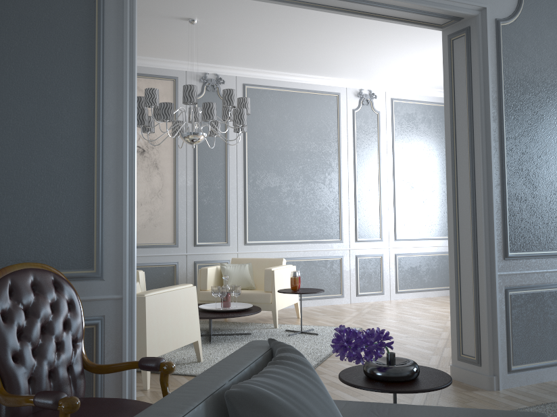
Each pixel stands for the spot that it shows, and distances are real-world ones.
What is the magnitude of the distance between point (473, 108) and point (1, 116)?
2.57m

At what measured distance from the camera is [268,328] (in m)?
5.57

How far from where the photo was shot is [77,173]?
98.5 inches

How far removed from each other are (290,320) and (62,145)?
4.01 metres

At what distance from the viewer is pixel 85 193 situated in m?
2.51

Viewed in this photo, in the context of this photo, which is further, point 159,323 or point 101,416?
point 159,323

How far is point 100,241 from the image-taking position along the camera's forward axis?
2521 millimetres

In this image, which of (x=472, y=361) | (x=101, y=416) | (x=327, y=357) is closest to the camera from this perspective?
(x=101, y=416)

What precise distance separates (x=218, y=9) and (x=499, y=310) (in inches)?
125

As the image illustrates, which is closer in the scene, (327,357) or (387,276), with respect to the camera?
(327,357)

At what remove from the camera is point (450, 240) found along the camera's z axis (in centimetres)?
374

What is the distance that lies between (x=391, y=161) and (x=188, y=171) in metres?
2.68

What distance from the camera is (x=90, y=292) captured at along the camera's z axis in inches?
98.9

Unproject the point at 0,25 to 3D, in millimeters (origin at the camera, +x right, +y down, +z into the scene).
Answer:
(-1120, -736, 2387)

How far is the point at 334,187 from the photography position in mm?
7276

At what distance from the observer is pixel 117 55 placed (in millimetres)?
2587

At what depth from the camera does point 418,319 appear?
6045mm

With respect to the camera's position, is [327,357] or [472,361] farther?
[327,357]

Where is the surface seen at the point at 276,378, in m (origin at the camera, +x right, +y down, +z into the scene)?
(0.00, 0.32, 1.14)

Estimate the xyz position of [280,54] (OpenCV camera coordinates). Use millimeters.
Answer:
(25, -1611, 6229)

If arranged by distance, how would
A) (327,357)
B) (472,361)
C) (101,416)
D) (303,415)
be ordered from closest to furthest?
(303,415) < (101,416) < (472,361) < (327,357)

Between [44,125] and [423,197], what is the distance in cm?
612

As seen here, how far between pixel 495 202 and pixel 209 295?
311 cm
